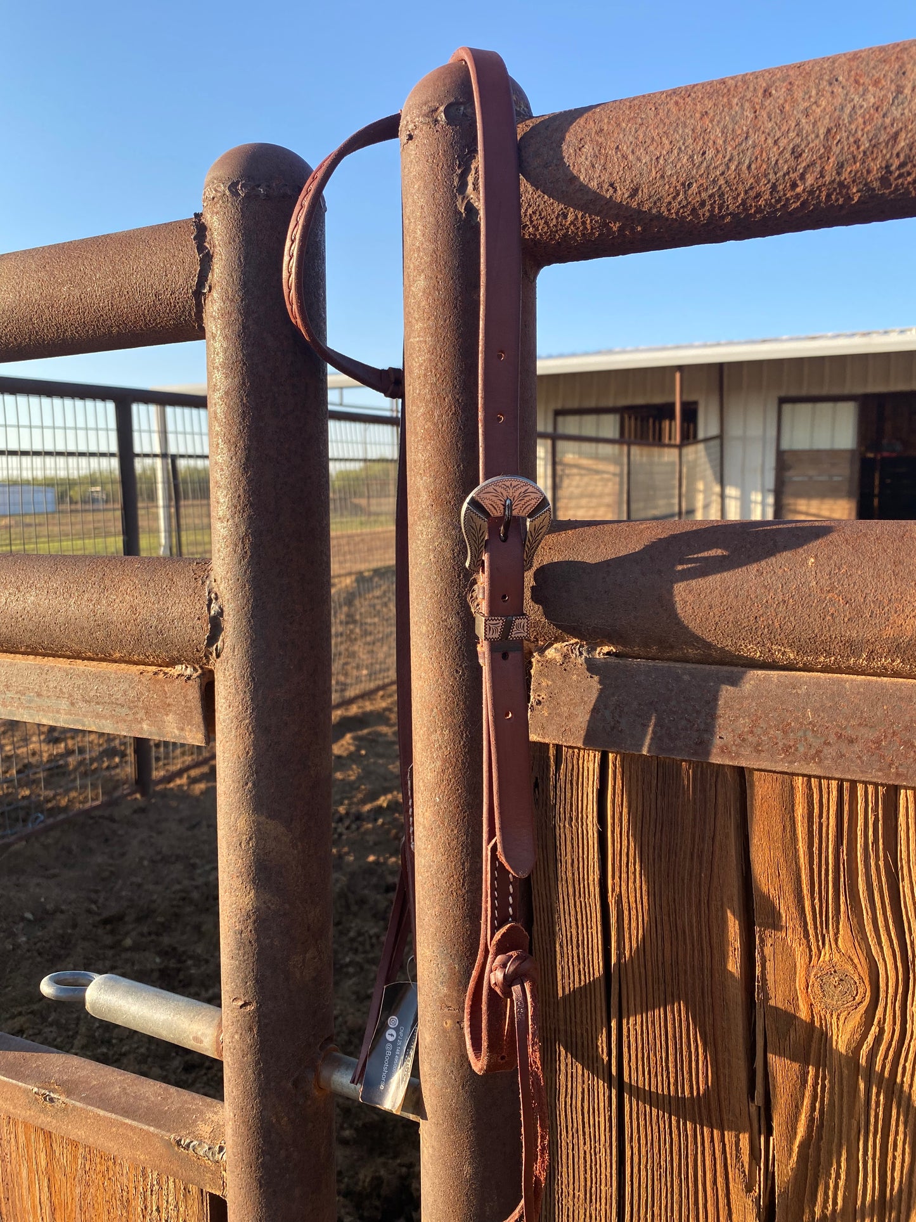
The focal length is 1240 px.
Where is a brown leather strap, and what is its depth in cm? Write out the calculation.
Position in the image: (497, 612)
Opposite edges: (454, 56), (515, 1220)
Size in the image = √((515 − 454)² + (1220 − 56)²) = 1166 px
Actual size ≈ 61.3 cm
Distance = focal length × actual size ÷ size in the image = 1240 × 61.3 ÷ 1166 = 65.2 cm
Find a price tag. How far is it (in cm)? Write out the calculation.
Position in the image: (392, 1049)
Opposite edges: (381, 1106), (404, 981)
Size in the image = √((404 − 381)² + (1106 − 981)²) = 127 px
Actual size ≈ 7.9 cm
Distance = focal length × actual size ÷ size in the image = 1240 × 7.9 ÷ 127 = 77.1 cm
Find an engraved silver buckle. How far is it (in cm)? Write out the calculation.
Position in the image: (504, 508)
Opposite edges: (463, 534), (545, 495)
Size in the image = √((545 − 463)² + (534 − 495)²) = 91 px
Actual size ≈ 4.6 cm
Distance = focal length × actual size ÷ size in the image = 1240 × 4.6 ÷ 91 = 62.7 cm
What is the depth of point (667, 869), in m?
0.71
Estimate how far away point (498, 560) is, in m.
0.64
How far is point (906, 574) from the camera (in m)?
0.62
